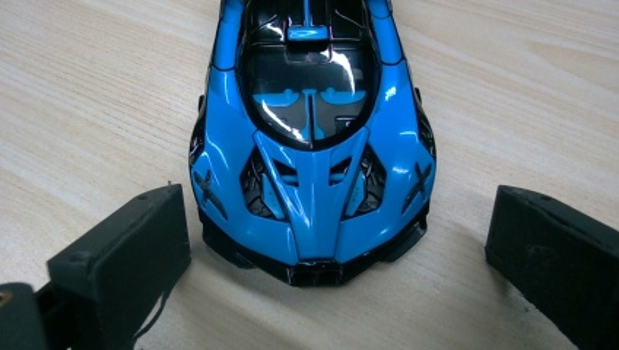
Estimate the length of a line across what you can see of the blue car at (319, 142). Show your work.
Real size ≈ 6.6 cm
Edges: (190, 142), (434, 142)
Size in pixels = 434 − 190 = 244 px
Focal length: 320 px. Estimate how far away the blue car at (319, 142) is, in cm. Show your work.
Distance = focal length × real size ÷ size in pixels = 320 × 6.6 ÷ 244 = 8.7 cm
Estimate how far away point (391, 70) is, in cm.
9.9
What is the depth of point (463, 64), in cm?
13.4
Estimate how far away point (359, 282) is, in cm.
9.3
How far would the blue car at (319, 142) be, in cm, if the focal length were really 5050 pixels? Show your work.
Distance = focal length × real size ÷ size in pixels = 5050 × 6.6 ÷ 244 = 136.6 cm
